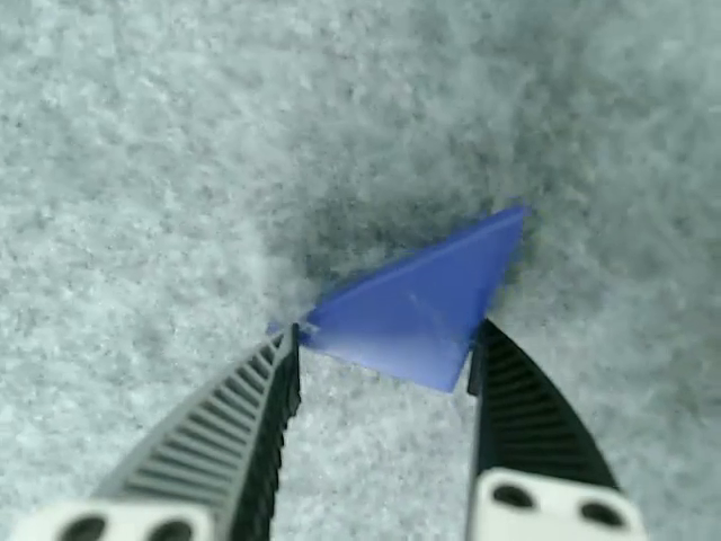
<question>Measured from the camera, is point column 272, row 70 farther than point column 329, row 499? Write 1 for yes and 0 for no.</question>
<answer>0</answer>
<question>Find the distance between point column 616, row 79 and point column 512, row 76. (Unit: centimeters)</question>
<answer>2.4cm</answer>
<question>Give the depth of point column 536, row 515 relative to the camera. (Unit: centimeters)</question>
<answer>7.0cm</answer>
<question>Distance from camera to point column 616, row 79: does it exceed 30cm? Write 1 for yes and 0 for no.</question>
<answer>0</answer>
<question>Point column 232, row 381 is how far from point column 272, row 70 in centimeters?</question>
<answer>7.5cm</answer>
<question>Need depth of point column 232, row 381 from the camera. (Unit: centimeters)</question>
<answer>10.3cm</answer>
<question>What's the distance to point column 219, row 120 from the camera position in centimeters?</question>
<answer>13.0cm</answer>
